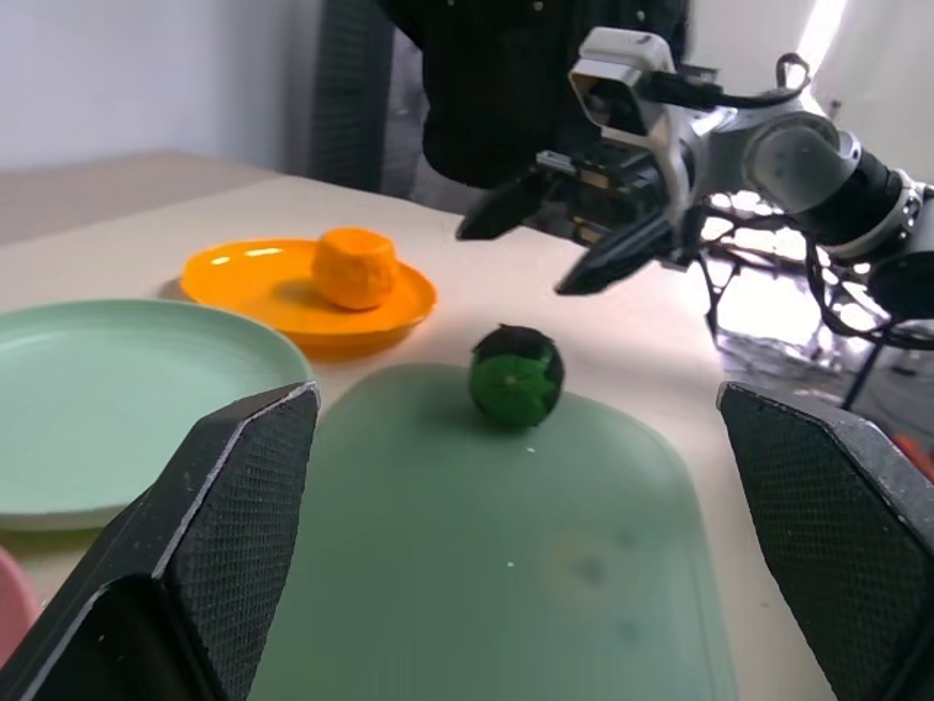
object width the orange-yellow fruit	66 millimetres
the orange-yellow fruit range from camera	431 millimetres
